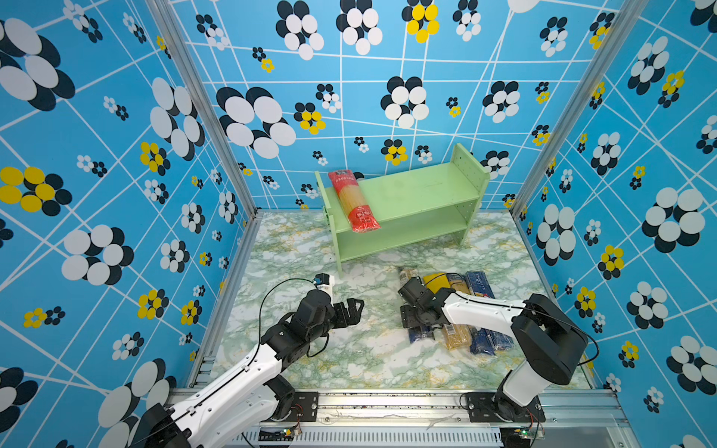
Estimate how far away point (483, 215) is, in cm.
122.0
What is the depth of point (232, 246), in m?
1.12
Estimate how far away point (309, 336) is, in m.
0.62
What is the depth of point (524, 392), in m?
0.59
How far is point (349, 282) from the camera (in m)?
1.00
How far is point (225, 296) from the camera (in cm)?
102.2
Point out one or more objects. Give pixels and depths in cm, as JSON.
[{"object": "red spaghetti package", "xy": [362, 218], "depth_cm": 76.4}, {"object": "aluminium base rail", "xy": [301, 419], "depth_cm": 73.0}, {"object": "green two-tier wooden shelf", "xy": [431, 203], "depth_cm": 87.3}]
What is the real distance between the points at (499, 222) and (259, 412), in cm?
108.9
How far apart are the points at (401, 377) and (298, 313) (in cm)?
40.3
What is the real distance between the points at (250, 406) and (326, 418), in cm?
24.3
